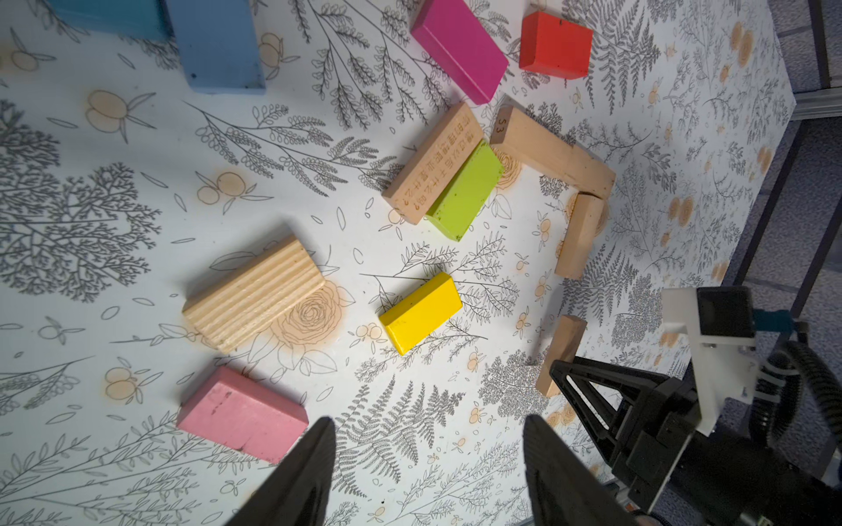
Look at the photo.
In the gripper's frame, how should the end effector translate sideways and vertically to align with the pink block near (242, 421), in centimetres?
The in-plane displacement from the gripper axis to the pink block near (242, 421) amounts to 10.0 centimetres to the left and 5.7 centimetres down.
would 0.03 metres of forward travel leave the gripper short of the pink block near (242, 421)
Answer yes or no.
Yes
